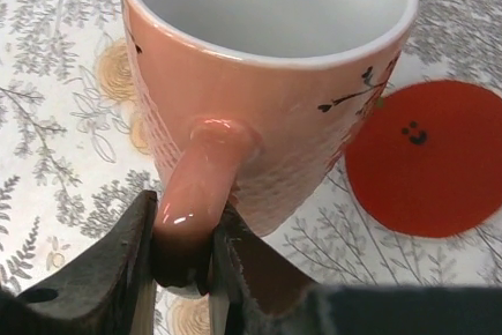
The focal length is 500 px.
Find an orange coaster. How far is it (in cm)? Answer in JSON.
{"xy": [436, 151], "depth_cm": 24.6}
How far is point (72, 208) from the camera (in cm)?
28.6
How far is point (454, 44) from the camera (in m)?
0.26
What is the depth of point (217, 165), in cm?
11.7
